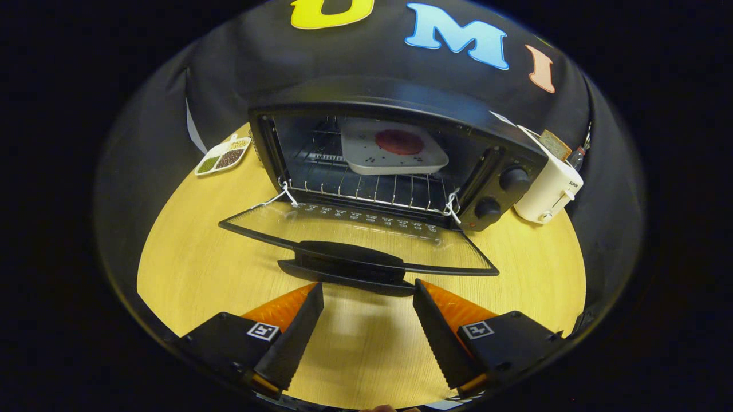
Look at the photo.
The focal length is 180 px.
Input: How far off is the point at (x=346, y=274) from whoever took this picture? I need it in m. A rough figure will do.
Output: about 0.14m
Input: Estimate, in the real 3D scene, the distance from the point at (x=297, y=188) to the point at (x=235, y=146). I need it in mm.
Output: about 281mm
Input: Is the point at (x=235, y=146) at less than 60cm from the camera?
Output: yes
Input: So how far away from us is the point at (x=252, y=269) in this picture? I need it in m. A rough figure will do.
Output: about 0.20m
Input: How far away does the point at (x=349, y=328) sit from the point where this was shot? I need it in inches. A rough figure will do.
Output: about 7in
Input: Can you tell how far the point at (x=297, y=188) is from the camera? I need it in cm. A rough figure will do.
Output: about 25cm
